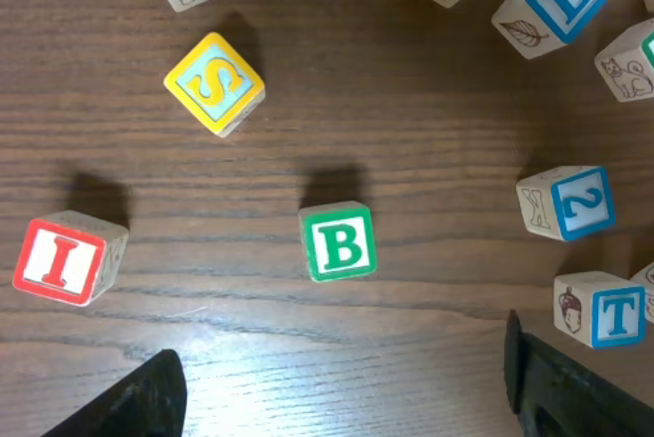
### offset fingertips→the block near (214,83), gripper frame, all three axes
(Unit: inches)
left by 2.0, up by 2.0, forward by 4.3

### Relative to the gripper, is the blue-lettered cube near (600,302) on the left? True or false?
false

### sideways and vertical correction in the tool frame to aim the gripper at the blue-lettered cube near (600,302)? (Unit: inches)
right by 5.1, down by 2.1

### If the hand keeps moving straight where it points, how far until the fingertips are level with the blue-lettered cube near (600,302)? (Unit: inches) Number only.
4.1

